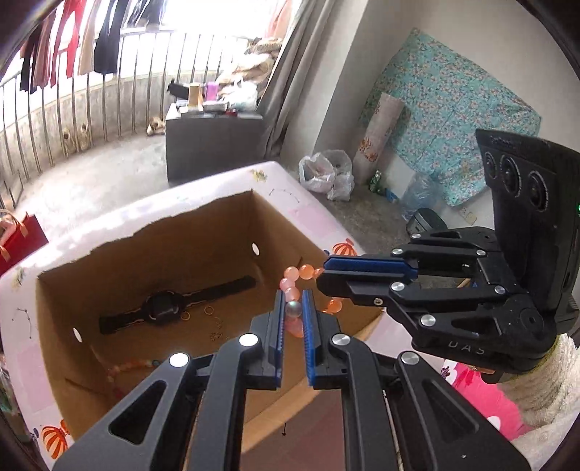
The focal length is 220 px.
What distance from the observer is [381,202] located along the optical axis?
1.559 meters

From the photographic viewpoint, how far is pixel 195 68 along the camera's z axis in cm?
138.7

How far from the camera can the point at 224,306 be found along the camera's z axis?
0.251 meters

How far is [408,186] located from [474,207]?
530mm

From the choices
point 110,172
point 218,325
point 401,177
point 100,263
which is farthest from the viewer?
point 401,177

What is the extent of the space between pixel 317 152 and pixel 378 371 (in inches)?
57.34

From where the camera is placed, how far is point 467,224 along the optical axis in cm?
116.3

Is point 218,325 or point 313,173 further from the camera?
point 313,173

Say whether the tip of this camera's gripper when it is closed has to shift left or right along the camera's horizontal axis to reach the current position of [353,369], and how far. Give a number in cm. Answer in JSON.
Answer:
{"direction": "right", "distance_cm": 2.0}

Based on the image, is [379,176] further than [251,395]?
Yes

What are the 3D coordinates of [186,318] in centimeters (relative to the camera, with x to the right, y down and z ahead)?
(-12.0, 8.5, 22.6)

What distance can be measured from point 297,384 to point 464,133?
161.2cm

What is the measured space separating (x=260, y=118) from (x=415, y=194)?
1.159 metres

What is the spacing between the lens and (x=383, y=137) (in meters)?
1.346

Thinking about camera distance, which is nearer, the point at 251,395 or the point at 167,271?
the point at 251,395

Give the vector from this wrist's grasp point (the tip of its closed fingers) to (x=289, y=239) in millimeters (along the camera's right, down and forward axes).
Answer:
(-2, -39, 108)

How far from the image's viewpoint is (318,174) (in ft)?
4.295

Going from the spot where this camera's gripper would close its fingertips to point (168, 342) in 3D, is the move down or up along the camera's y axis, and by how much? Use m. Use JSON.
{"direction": "down", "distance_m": 0.072}

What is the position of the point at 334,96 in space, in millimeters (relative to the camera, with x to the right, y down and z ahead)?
(258, -878, 1108)

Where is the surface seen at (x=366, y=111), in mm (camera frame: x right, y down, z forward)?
(570, -1001, 1404)

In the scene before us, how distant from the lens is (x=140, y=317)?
0.206 m

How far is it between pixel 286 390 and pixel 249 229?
0.662 ft

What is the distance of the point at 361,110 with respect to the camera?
140.2 centimetres

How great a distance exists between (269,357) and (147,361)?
19.5 cm

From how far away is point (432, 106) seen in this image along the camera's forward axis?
1083 mm

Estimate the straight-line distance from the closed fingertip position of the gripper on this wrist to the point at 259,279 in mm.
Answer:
167

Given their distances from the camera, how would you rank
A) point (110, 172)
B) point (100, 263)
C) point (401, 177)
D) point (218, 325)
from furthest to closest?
point (401, 177) > point (110, 172) > point (218, 325) > point (100, 263)
